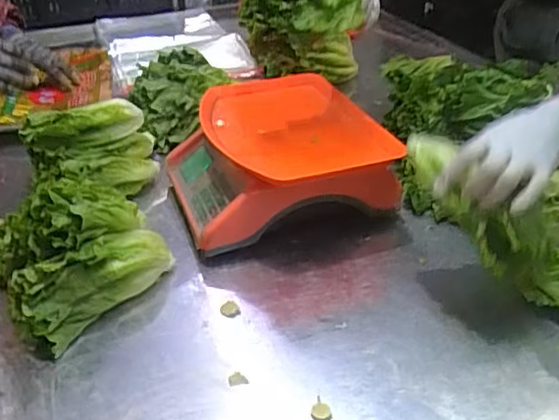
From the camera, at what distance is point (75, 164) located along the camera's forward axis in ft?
2.713

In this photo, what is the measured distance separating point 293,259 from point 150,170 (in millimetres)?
290

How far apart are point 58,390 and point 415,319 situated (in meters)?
0.404

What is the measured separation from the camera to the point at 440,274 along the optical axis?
2.460 feet

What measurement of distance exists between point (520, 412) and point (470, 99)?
49.8 centimetres

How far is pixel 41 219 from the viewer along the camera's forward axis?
2.057 ft

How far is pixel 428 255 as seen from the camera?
786 millimetres

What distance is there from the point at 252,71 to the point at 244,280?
668 mm

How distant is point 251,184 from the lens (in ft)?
2.481

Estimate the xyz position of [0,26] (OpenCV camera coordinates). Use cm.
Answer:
(-57.4, -37.5, 120.2)

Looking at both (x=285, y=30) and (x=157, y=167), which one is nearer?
(x=285, y=30)

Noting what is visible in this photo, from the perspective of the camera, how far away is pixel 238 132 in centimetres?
80.9

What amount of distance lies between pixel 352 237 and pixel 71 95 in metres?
0.749

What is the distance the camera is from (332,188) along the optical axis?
30.03 inches

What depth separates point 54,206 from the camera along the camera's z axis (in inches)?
24.66

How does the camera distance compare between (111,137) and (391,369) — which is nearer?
(391,369)

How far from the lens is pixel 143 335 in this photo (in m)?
0.670

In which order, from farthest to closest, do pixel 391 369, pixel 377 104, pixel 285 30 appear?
pixel 377 104 → pixel 285 30 → pixel 391 369

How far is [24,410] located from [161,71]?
0.693 meters

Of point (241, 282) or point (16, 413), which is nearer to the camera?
point (16, 413)

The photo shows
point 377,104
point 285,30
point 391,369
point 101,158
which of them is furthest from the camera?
point 377,104

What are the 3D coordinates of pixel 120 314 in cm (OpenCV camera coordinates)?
(-19.1, 12.6, 68.7)

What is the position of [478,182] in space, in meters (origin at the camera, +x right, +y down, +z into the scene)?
(0.207, -0.029, 0.607)
